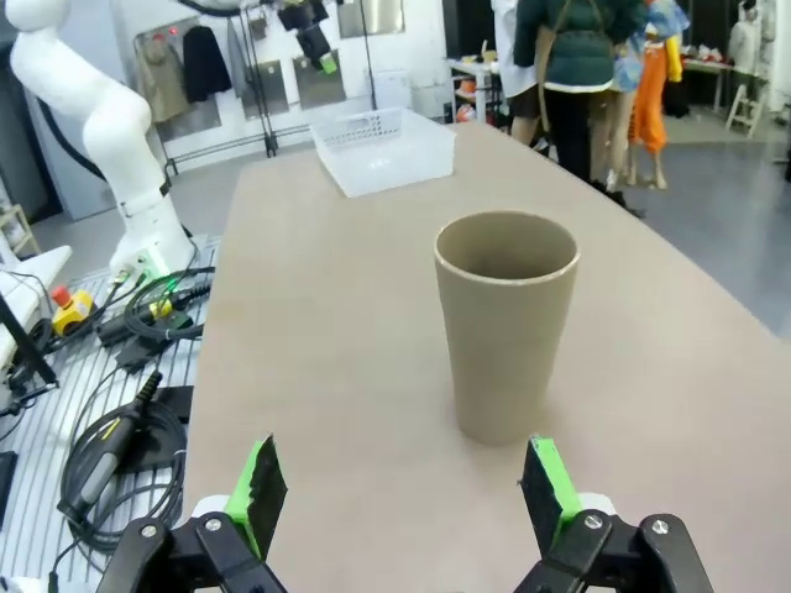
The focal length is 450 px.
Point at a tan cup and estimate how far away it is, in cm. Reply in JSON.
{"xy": [507, 264], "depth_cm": 29.8}
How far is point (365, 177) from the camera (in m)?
0.688
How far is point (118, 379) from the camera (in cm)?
63.4
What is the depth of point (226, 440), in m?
0.352
